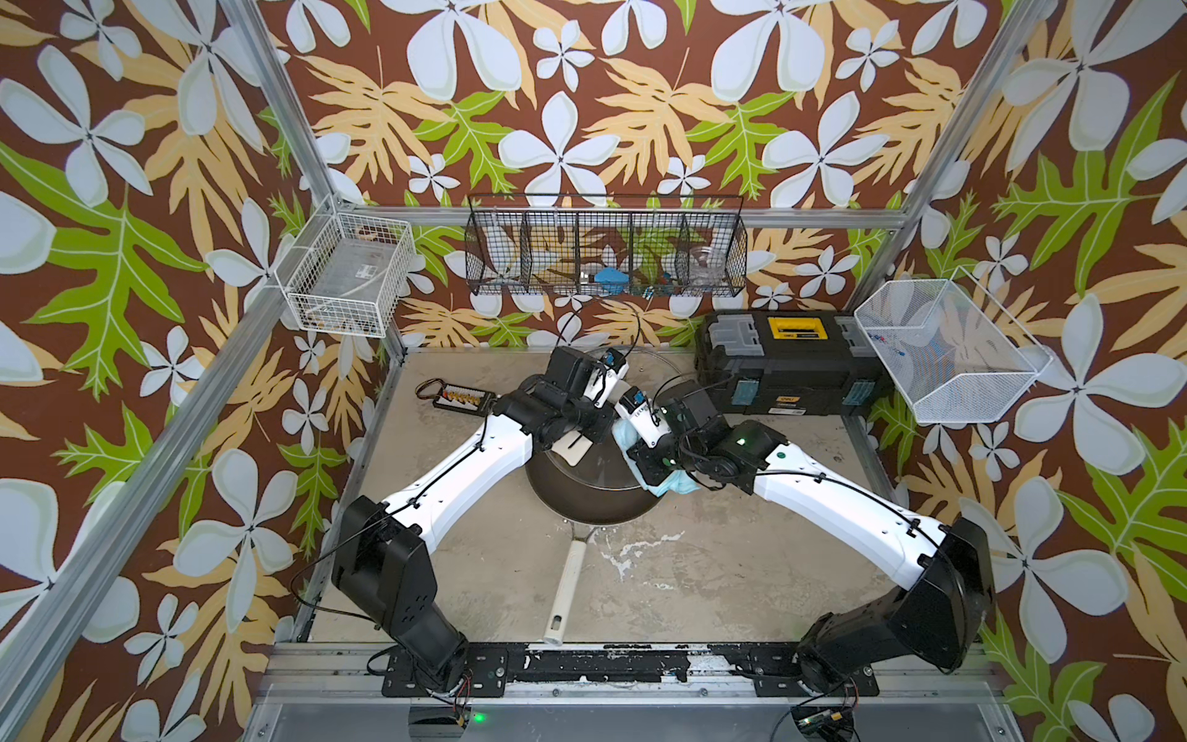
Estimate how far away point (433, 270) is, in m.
1.074
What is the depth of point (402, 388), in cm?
115.3
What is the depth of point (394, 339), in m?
1.210
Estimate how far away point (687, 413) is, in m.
0.593
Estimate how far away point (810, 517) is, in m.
0.511
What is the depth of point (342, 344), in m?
1.009
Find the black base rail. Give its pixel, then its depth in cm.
(510, 668), 75.6 cm
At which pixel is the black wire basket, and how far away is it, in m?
(580, 244), 0.988 m
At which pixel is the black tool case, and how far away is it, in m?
(823, 362), 0.973 m
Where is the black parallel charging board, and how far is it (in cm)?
(453, 397), 110.9 cm
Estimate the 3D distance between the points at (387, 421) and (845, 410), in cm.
109.3
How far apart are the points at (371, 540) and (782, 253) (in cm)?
99.6
